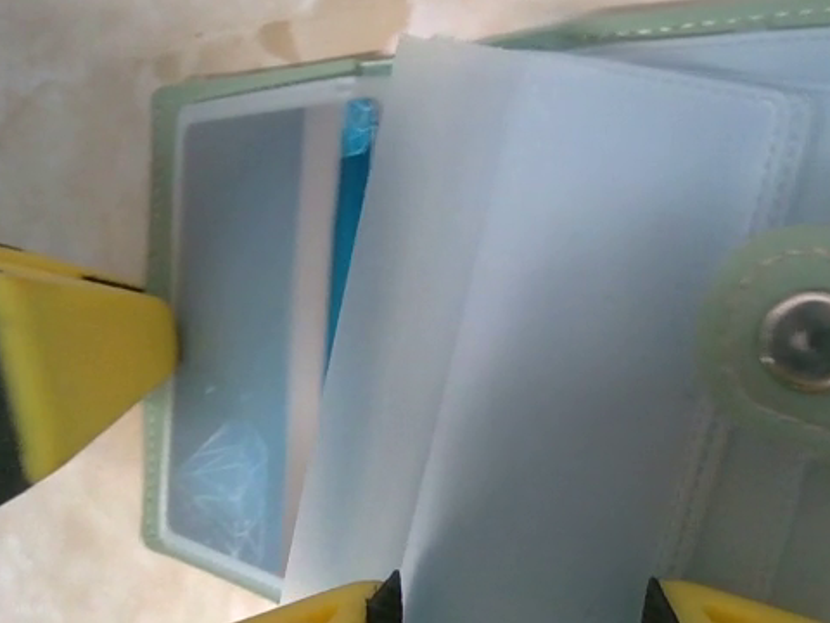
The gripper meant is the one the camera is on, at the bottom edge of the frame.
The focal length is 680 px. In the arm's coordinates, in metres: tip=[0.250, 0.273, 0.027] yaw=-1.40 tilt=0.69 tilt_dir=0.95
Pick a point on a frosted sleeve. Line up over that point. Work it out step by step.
Frosted sleeve: pixel (535, 367)
Going straight down, the gripper lands at: (549, 596)
Error right in the picture ≈ -0.001 m
Error up in the picture ≈ 0.034 m
Picture right, in the arm's axes = (cos(yaw), sin(yaw)) = (cos(-1.40), sin(-1.40)) = (0.170, -0.985)
Picture up, in the arm's axes = (-sin(yaw), cos(yaw)) = (0.985, 0.170)
Move = error right * picture right + error up * picture up = -0.001 * (0.170, -0.985) + 0.034 * (0.985, 0.170) = (0.033, 0.007) m
Goal = tip + move = (0.250, 0.273) + (0.033, 0.007) = (0.283, 0.280) m
Length of the move = sqrt(0.033^2 + 0.007^2) = 0.034 m
Lined up already (within 0.02 m)? 0.034 >= 0.02, so no
